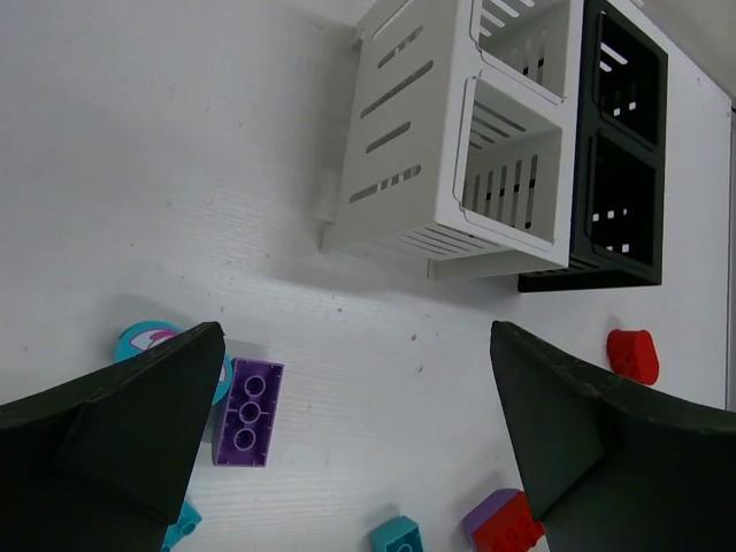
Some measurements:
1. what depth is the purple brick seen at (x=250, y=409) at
about 28 cm
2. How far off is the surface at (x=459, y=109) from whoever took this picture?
about 23 cm
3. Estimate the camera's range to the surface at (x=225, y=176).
about 30 cm
